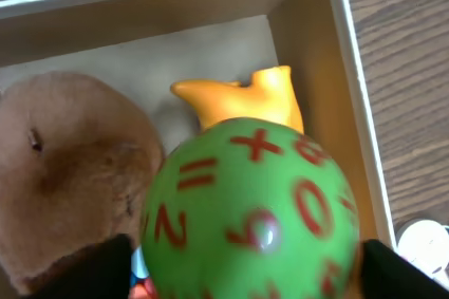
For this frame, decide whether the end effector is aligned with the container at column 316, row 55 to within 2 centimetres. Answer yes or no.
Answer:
No
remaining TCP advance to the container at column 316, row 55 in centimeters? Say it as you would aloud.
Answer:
Twelve centimetres
